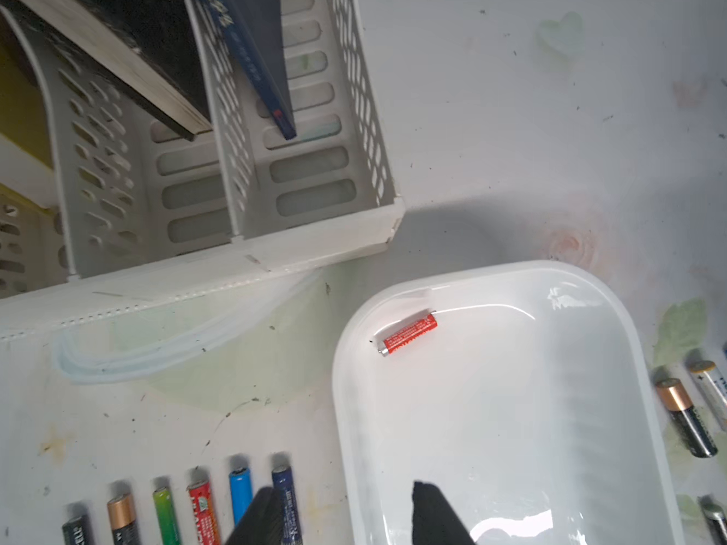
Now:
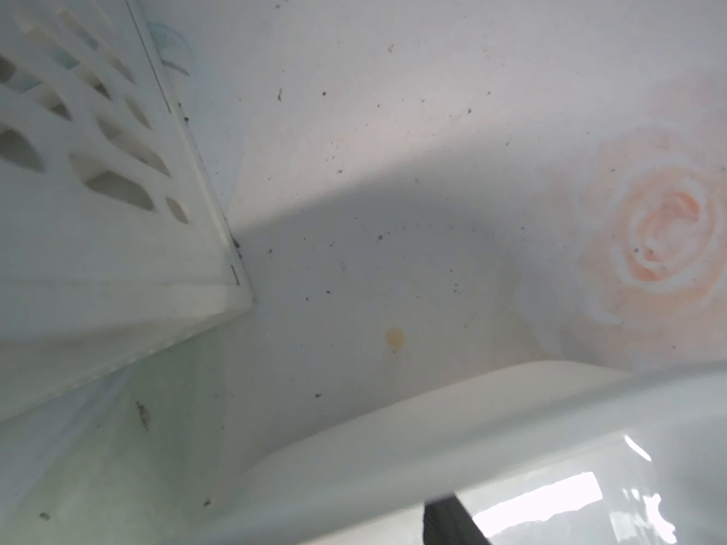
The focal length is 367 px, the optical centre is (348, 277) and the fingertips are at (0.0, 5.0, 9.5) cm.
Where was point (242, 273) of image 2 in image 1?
[398, 226]
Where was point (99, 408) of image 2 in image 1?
[307, 283]
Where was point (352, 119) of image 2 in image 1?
[440, 181]
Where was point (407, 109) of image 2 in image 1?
[464, 182]
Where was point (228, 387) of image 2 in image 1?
[368, 282]
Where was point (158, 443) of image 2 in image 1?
[333, 301]
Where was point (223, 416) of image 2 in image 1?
[364, 294]
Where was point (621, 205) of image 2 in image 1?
[548, 237]
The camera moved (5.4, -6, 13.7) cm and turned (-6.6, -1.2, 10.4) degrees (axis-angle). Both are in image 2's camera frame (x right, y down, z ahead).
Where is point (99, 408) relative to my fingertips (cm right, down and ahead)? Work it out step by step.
Match in image 1: (307, 283)
Lens distortion: small
Without the rotation = (307, 283) rotated by (6.6, 1.2, -10.4) degrees = (313, 248)
Disparity in x = 313 - 99 = 214 px
Pixels from centre = 313 - 348 = -35 px
Depth = (focal length * move right - pixels from centre * move ahead) / disparity = (367 * 5.4 - (-35) * 13.7) / 214 = (1981.8 - (-479.5)) / 214 = 2461.3 / 214 = 11.5 cm
Right of the camera ~ -7.8 cm
Down from the camera ~ 3.8 cm
From the fingertips = (right, down, depth) - fingertips = (-7.8, 3.8, 11.5) - (0.0, 5.0, 9.5) = (-7.8, -1.2, 2.0) cm
Between the fingers? no
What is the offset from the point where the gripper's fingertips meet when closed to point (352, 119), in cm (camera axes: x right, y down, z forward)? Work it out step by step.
Match in image 1: (440, 181)
Lens distortion: small
Without the rotation = (440, 181) rotated by (6.6, 1.2, -10.4) degrees = (428, 117)
Disparity in x = 428 - 352 = 76 px
Pixels from centre = 428 - 348 = 80 px
Depth = (focal length * move right - pixels from centre * move ahead) / disparity = (367 * 5.4 - 80 * 13.7) / 76 = (1981.8 - 1096) / 76 = 885.8 / 76 = 11.7 cm
Right of the camera ~ 0.1 cm
Down from the camera ~ -4.7 cm
From the fingertips = (right, down, depth) - fingertips = (0.1, -4.7, 11.7) - (0.0, 5.0, 9.5) = (0.1, -9.7, 2.2) cm
Between the fingers? no
